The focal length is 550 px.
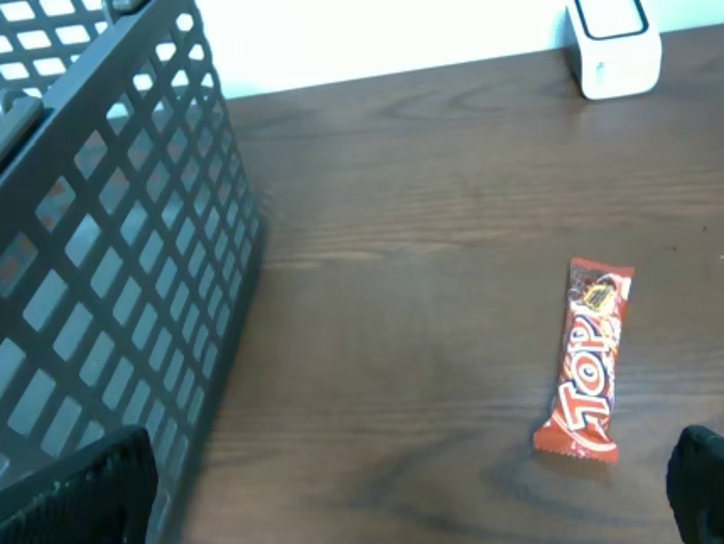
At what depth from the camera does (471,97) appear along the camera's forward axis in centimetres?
66.7

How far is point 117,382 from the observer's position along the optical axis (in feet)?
0.964

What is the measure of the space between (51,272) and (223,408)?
22.6 centimetres

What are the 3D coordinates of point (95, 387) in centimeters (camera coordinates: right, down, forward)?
(-12.8, 5.6, 27.6)

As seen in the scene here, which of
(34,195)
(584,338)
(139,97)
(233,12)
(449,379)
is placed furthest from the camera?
(233,12)

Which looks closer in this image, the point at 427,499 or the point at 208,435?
the point at 427,499

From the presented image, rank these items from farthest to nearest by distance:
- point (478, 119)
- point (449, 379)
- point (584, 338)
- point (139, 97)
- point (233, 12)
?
point (233, 12)
point (478, 119)
point (449, 379)
point (584, 338)
point (139, 97)

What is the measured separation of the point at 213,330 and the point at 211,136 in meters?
0.142

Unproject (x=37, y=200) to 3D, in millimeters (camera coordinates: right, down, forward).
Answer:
(-131, -29, 232)

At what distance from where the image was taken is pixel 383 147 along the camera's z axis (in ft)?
2.071

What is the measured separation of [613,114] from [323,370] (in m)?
0.431

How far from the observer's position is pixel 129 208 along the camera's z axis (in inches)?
11.89

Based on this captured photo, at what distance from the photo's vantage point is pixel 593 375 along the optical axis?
1.200 ft

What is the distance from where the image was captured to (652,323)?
411 millimetres

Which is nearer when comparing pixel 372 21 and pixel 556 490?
pixel 556 490

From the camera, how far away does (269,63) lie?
29.16 inches

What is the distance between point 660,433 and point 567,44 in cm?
50.6

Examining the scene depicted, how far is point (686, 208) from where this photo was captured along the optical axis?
1.573 feet

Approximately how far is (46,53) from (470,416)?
1.413ft

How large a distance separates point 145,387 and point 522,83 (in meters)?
0.559

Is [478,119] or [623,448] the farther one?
[478,119]

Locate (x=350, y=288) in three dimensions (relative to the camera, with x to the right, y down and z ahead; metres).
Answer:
(-0.009, 0.014, 0.500)

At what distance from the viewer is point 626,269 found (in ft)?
1.464
